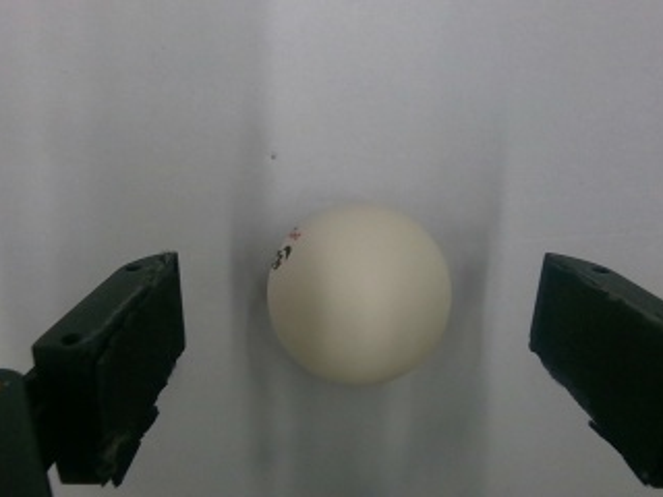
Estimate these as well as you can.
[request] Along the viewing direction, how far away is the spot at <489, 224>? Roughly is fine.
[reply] 5 inches
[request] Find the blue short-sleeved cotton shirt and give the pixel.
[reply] No blue short-sleeved cotton shirt in this image
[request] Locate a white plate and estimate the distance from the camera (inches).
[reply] Not visible
